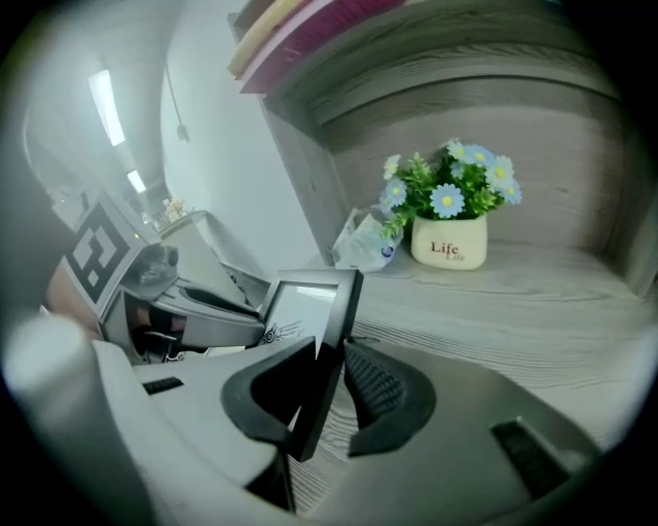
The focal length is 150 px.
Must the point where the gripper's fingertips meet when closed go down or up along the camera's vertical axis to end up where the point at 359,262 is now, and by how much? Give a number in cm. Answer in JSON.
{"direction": "up", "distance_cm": 4.8}

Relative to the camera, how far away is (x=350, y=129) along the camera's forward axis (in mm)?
254

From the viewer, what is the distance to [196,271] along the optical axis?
2.903 ft

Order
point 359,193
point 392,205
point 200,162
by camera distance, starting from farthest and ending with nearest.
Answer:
1. point 200,162
2. point 359,193
3. point 392,205

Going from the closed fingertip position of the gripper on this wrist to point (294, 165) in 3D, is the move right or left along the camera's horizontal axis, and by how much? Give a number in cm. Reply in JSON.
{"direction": "left", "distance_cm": 5.2}

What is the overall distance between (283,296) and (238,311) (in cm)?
6.1

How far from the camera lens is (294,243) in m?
0.650

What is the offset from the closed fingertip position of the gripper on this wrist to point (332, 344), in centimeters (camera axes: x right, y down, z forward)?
(1.0, 1.2, 0.3)

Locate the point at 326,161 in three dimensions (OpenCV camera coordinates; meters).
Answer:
(-0.005, -0.208, 0.298)

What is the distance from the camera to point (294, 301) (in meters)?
0.145

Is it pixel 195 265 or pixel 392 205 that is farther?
pixel 195 265

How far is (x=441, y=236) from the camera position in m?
0.190

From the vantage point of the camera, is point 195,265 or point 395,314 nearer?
point 395,314

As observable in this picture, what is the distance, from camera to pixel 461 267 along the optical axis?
18.9 centimetres

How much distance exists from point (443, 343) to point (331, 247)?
0.258 meters

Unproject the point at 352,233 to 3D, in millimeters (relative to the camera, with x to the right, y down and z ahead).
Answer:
(36, -40, 239)

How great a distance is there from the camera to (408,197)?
18.4cm

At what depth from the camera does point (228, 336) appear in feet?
0.378

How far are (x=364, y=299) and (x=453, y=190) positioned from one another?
0.591 feet

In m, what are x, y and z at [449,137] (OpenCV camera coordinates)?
(0.194, -0.197, 0.171)

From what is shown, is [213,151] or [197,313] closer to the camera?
[197,313]

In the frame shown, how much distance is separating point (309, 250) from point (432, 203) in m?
0.500

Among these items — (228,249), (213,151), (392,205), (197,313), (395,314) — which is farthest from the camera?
(228,249)

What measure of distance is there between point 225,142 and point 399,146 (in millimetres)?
723

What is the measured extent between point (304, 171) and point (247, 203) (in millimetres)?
570

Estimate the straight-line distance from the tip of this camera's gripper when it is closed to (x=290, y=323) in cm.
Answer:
4.2

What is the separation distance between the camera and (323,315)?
125mm
